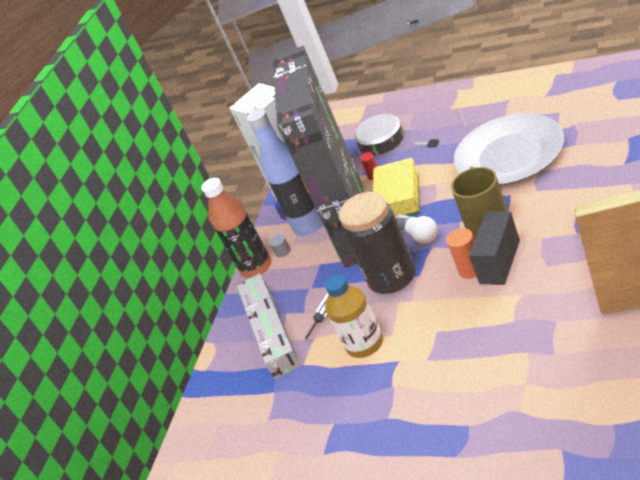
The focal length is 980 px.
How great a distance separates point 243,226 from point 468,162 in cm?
38.4

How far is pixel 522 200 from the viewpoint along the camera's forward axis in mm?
1500

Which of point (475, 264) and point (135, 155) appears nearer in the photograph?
point (475, 264)

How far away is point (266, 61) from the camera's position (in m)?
3.655

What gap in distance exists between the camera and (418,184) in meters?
1.616

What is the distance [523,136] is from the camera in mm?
1612

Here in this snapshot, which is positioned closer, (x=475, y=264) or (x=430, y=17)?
(x=475, y=264)

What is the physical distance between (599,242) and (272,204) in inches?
27.91

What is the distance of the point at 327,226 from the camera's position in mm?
1477

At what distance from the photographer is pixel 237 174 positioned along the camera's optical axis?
10.358 ft

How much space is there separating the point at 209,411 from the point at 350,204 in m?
0.360

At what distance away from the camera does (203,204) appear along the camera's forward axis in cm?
212.7

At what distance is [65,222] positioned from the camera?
66.90 inches

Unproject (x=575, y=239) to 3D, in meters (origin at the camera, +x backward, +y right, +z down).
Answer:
(-1.397, 0.365, -0.001)

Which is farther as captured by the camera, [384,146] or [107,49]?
[107,49]

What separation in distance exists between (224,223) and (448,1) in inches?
87.50

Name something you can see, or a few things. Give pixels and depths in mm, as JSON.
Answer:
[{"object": "jar", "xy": [377, 242], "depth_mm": 1381}, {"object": "plate", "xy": [511, 146], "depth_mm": 1603}]

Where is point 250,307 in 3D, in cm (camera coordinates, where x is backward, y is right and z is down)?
(-148.6, -10.6, 10.3)
